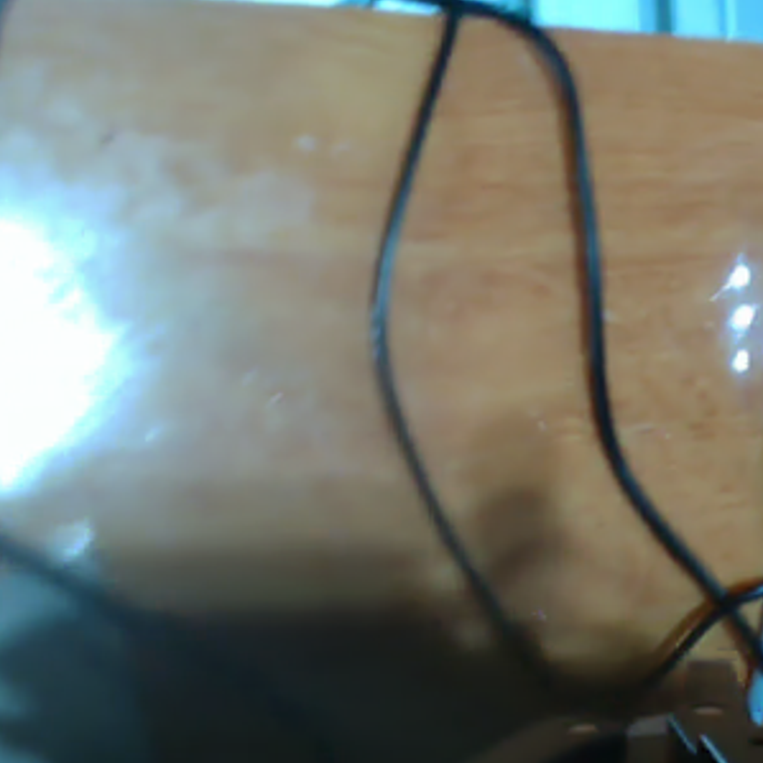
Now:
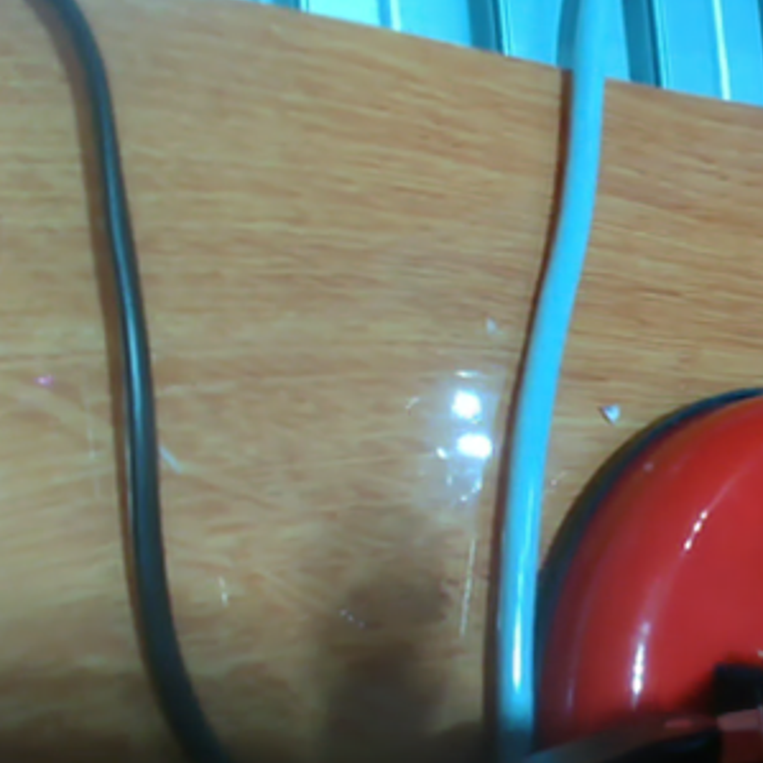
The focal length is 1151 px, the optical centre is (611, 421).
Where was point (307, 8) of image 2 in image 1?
[677, 29]
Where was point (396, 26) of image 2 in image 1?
[731, 34]
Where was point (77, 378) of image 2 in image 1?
[560, 267]
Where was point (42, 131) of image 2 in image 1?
[541, 127]
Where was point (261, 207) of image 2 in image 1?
[652, 163]
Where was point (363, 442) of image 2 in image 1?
[707, 304]
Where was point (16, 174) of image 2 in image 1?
[529, 153]
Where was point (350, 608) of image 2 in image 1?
[699, 402]
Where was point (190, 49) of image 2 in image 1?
[614, 69]
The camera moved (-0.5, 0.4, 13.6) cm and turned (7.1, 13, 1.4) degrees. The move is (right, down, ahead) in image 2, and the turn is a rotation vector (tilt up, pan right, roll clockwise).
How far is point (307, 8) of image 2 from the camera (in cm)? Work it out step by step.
Same point in image 1: (677, 29)
Lens distortion: small
With the camera's turn undone = (677, 29) rotated by (-7.1, -13, -1.4) degrees = (408, 181)
Disparity in y = 181 - 8 = 173 px
Pixels from centre = 181 - 421 = -240 px
Depth = (focal length · move down - pixels from centre · move ahead) / disparity = (1151 · 0.4 - (-240) · 13.6) / 173 = (460.4 - (-3264)) / 173 = 3724.4 / 173 = 21.5 cm
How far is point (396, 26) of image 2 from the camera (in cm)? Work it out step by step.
Same point in image 1: (731, 34)
Lens distortion: small
With the camera's turn undone = (731, 34) rotated by (-7.1, -13, -1.4) degrees = (461, 187)
Disparity in y = 187 - 26 = 161 px
Pixels from centre = 187 - 421 = -234 px
Depth = (focal length · move down - pixels from centre · move ahead) / disparity = (1151 · 0.4 - (-234) · 13.6) / 161 = (460.4 - (-3182.4)) / 161 = 3642.8 / 161 = 22.6 cm
